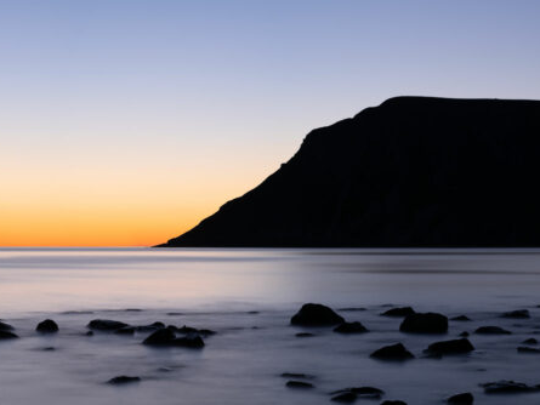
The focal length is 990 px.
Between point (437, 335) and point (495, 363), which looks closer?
point (495, 363)

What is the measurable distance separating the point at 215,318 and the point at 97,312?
4613 mm

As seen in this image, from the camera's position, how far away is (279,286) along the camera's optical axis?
5157cm

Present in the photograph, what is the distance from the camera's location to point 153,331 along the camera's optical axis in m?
23.5

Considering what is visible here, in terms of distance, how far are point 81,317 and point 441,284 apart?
88.9 feet

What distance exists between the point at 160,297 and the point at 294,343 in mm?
21036

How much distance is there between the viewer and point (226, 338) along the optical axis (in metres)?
23.5

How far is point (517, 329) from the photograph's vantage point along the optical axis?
2549cm

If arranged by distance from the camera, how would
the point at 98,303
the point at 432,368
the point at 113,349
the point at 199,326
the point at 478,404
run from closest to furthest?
the point at 478,404 < the point at 432,368 < the point at 113,349 < the point at 199,326 < the point at 98,303

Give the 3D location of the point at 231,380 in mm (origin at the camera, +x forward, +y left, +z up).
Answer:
(16628, 657, -2997)

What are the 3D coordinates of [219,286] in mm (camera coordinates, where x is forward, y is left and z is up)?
(52097, 2702, -4457)

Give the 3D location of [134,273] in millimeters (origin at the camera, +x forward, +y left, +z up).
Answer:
(76019, 10517, -5489)

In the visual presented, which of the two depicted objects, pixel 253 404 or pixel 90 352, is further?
pixel 90 352

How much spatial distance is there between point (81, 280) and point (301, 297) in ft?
77.3

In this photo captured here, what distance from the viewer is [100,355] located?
1961 cm

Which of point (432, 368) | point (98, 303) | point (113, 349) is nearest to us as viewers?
point (432, 368)

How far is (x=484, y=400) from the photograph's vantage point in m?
14.1

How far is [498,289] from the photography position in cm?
4850

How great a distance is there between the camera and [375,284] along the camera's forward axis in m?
53.3

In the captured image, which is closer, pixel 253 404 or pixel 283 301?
pixel 253 404

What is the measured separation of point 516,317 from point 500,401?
1633cm

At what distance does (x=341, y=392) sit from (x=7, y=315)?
19434 mm

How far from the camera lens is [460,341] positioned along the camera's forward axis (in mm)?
19785
